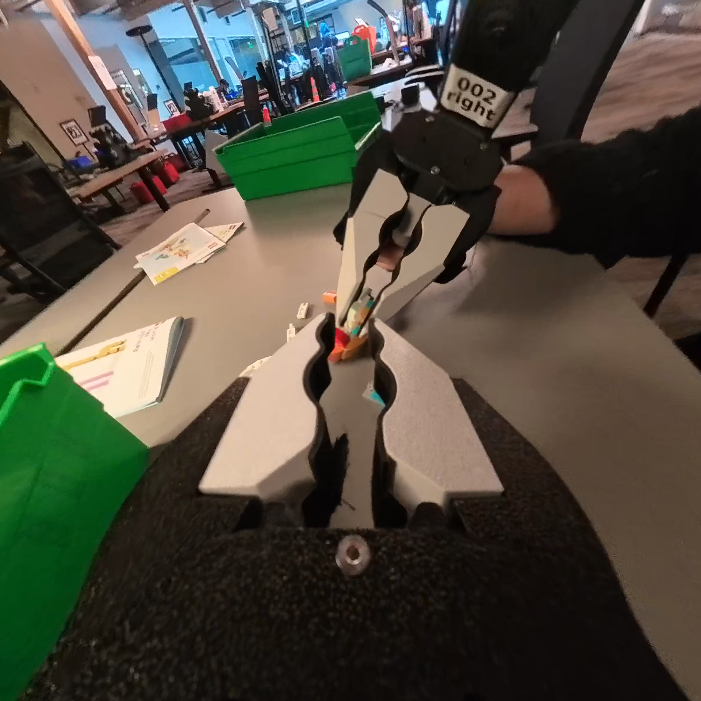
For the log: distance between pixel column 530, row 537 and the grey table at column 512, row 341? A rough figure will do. 0.18 m
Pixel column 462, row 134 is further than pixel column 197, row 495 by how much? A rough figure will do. 0.13 m
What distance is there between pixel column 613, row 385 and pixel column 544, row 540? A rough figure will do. 0.17 m
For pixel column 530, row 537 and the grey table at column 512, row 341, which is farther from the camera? the grey table at column 512, row 341
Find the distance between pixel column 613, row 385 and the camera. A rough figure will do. 0.17 m
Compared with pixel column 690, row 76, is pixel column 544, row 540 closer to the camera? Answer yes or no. yes
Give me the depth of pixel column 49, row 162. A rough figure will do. 4.25 m
